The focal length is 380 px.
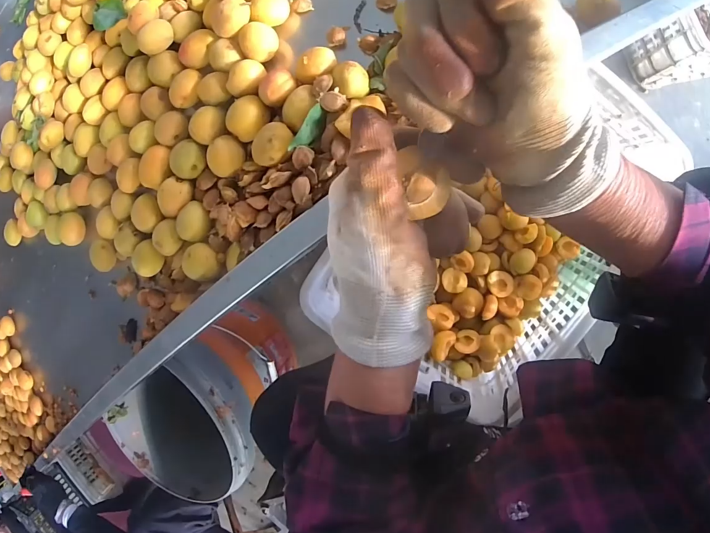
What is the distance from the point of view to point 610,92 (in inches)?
15.40

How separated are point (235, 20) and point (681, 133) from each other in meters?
0.886

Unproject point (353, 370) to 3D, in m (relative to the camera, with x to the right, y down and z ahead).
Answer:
(-0.002, 0.061, 0.216)

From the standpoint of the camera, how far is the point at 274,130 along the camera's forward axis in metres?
0.312

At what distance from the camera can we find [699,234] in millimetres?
137

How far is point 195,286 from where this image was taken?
0.390 meters

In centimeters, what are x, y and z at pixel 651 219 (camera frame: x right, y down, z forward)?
(14.5, -2.2, 14.4)

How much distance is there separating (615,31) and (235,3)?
1.187 feet

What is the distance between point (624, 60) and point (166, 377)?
1.119m

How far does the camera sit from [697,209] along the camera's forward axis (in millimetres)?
137

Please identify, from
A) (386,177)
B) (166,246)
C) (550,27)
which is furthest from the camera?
(166,246)

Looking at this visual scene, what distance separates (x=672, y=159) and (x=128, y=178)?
723 mm

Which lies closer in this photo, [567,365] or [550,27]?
[550,27]

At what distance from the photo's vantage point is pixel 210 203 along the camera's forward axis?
14.12 inches

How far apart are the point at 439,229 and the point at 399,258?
0.129 feet

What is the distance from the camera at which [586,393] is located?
1.059 feet

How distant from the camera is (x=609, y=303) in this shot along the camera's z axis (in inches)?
8.62

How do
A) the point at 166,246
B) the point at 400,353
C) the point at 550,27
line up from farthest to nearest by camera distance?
the point at 166,246 → the point at 400,353 → the point at 550,27

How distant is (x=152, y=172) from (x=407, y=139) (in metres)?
0.302

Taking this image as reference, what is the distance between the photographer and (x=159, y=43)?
33.1 cm

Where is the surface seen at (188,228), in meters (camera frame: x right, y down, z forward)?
(-0.172, -0.036, 0.361)

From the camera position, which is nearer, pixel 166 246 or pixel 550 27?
pixel 550 27

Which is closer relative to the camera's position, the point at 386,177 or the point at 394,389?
the point at 386,177
